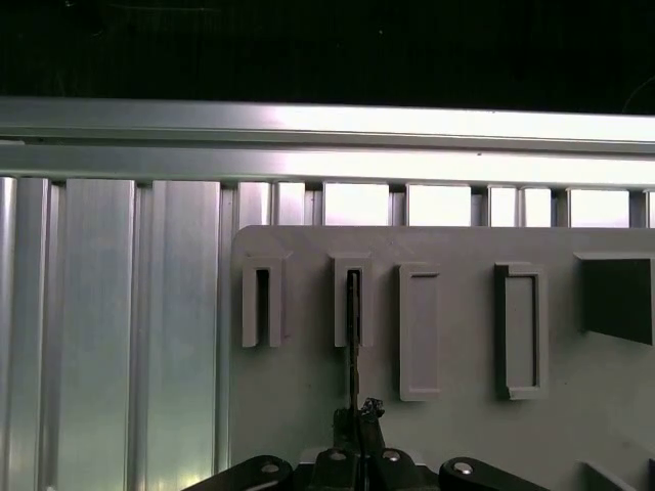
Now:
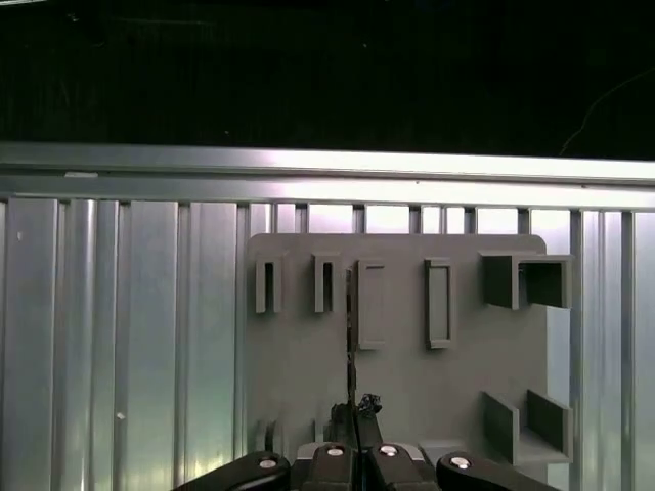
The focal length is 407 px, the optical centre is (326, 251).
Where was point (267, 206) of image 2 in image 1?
[264, 186]
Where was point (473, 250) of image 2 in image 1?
[567, 250]
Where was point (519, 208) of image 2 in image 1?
[631, 189]
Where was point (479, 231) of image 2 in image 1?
[573, 224]
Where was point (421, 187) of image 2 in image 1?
[488, 160]
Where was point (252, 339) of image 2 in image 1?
[240, 381]
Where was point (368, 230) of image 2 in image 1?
[412, 222]
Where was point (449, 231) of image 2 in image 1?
[530, 223]
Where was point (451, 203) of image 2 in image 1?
[533, 182]
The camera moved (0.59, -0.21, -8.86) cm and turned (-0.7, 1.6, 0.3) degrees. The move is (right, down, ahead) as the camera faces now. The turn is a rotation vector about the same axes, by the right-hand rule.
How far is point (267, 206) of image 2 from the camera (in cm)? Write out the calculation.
Same point in image 1: (264, 186)
Lens distortion: small
With the camera's turn undone = (264, 186) rotated by (0.7, -1.6, -0.3) degrees = (252, 181)
Shift in y = 181 - 206 = -25 px
Pixels from centre = 181 - 251 = -70 px
Depth = (focal length × move down - pixels from centre × move ahead) / shift = (407 × (-0.21) - (-70) × (-8.86)) / (-25) = (-85.47 - 620.2) / (-25) = -705.67 / (-25) = 28.2 cm
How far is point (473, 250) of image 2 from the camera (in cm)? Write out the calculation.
Same point in image 1: (567, 250)
Lens distortion: small
With the camera's turn undone = (567, 250) rotated by (0.7, -1.6, -0.3) degrees = (552, 244)
Shift in x = 552 - 473 = 79 px
Pixels from centre = 552 - 326 = 226 px
Depth = (focal length × move right - pixels from centre × move ahead) / shift = (407 × 0.59 - 226 × (-8.86)) / 79 = (240.13 - (-2002.36)) / 79 = 2242.49 / 79 = 28.4 cm
